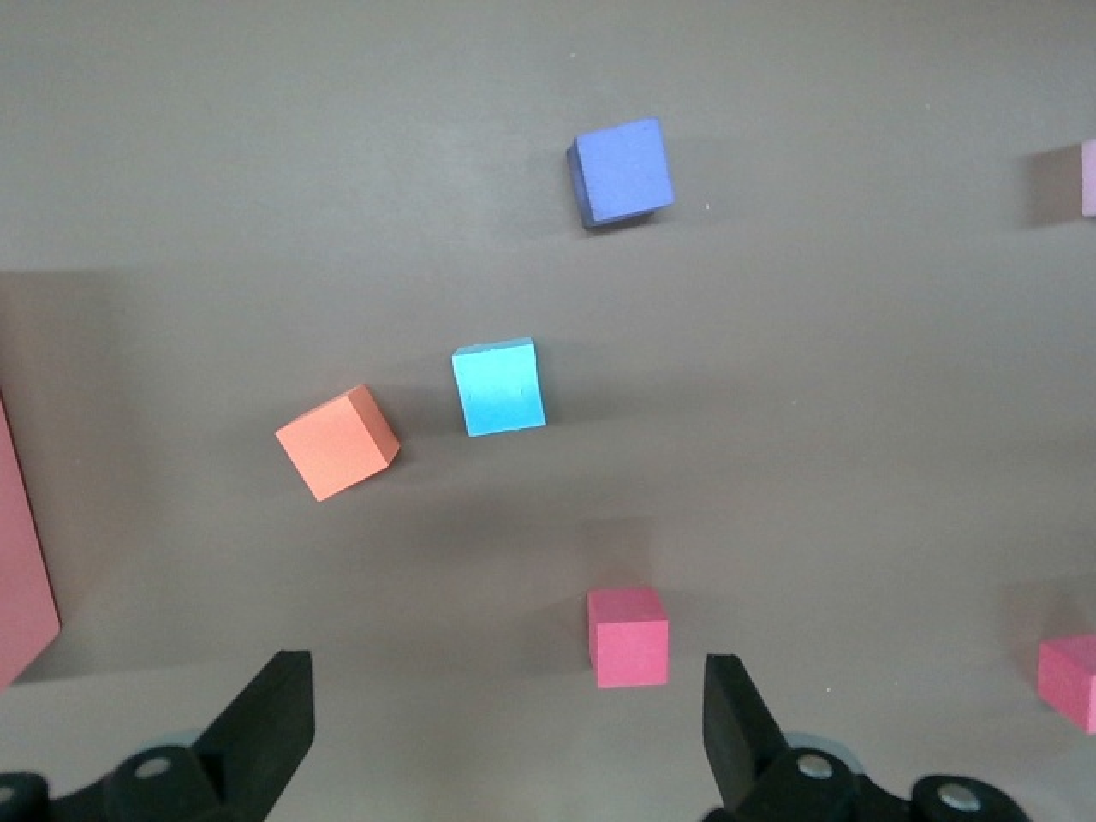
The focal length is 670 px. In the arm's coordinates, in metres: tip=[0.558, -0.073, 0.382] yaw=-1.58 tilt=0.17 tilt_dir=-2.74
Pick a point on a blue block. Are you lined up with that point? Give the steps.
Blue block: at (499, 387)
Where the gripper would land: (508, 396)
Offset right in the image: about -0.006 m
Offset up in the image: about 0.007 m
Image right, in the arm's axes = (cos(yaw), sin(yaw)) = (cos(-1.58), sin(-1.58)) = (-0.009, -1.000)
Image up, in the arm's axes = (-sin(yaw), cos(yaw)) = (1.000, -0.009)
Move = offset right * image right + offset up * image up = -0.006 * (-0.009, -1.000) + 0.007 * (1.000, -0.009) = (0.007, 0.006) m
Goal = tip + move = (0.558, -0.073) + (0.007, 0.006) = (0.565, -0.067) m
Distance to move = sqrt(0.007^2 + 0.006^2) = 0.009 m
Lined up (within 0.02 m)? 0.009 < 0.02, so yes
